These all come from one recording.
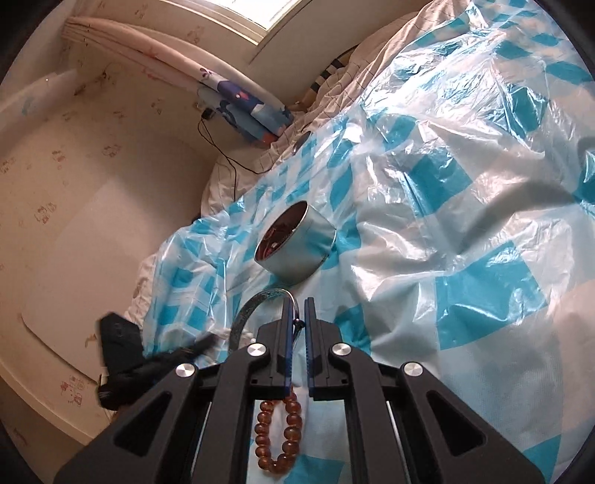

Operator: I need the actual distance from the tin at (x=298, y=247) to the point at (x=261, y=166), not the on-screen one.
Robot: 74.6cm
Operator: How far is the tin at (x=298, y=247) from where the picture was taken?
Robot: 24.4cm
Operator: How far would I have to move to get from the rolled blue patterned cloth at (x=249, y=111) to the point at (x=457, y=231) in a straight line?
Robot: 96.7cm
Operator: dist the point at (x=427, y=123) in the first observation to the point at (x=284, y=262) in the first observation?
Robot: 22.0cm
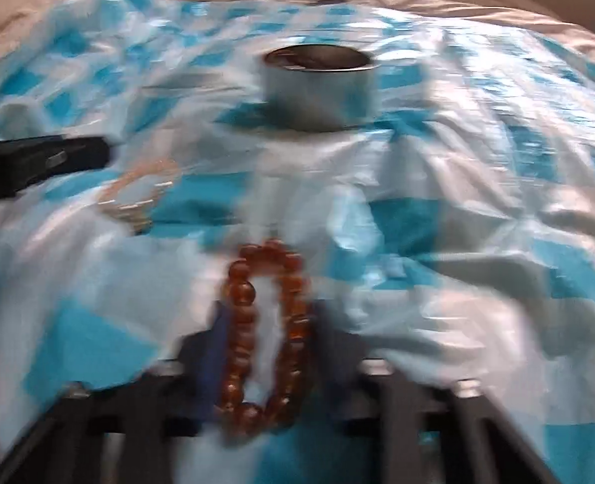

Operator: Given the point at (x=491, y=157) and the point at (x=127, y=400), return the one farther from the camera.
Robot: the point at (x=491, y=157)
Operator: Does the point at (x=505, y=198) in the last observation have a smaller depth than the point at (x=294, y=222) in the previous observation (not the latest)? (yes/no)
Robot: yes
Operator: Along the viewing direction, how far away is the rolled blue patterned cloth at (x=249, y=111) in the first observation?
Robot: 83.7cm
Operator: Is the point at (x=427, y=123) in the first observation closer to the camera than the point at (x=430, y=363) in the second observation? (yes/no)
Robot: no
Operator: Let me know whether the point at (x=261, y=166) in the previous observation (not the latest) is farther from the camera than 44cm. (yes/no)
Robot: yes
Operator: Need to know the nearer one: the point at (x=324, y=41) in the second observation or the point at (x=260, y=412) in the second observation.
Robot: the point at (x=260, y=412) in the second observation
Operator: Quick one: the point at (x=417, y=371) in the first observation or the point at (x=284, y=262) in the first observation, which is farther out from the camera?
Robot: the point at (x=284, y=262) in the first observation
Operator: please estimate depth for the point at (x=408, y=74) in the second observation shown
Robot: 26.7cm
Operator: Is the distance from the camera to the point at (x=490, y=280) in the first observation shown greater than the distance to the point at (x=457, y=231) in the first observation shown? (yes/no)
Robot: no
